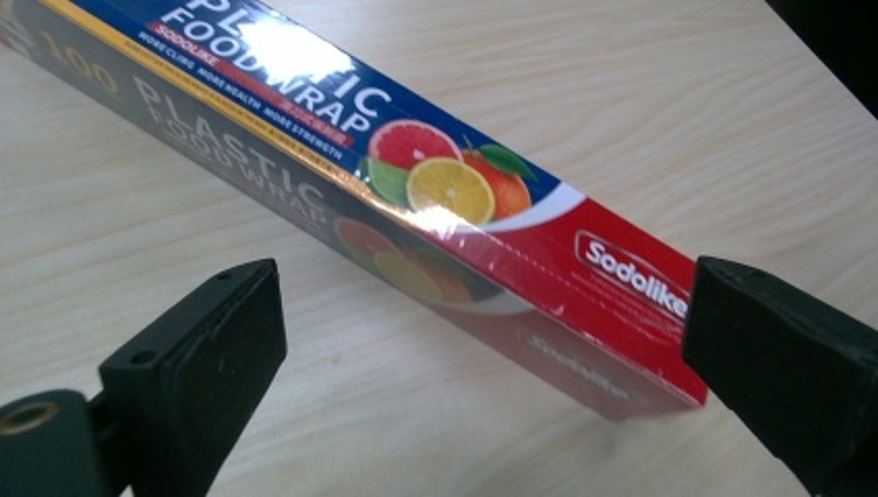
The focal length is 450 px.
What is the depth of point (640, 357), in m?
0.147
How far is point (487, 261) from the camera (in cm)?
14.8
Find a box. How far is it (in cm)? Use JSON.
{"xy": [502, 247], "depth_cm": 15.1}
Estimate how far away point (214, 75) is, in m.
0.156
